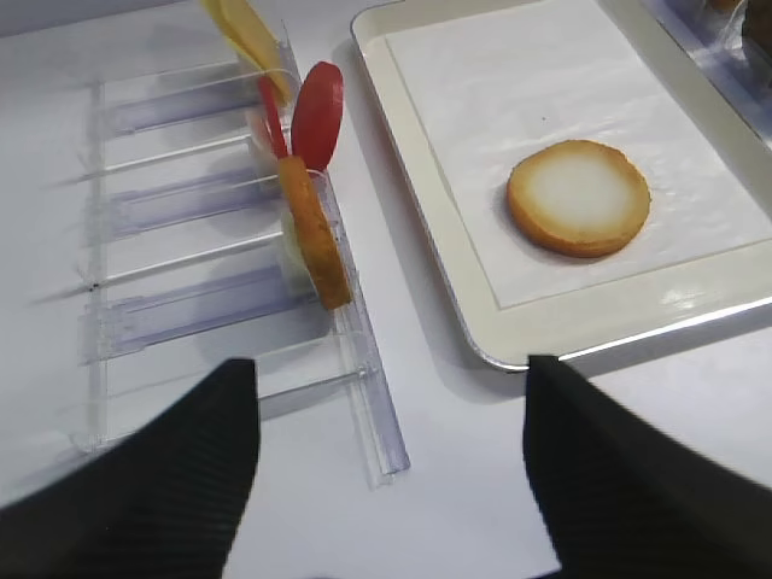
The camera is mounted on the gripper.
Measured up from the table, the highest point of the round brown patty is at 0.020 meters.
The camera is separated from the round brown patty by 0.415 meters.
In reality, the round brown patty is 0.096 meters wide.
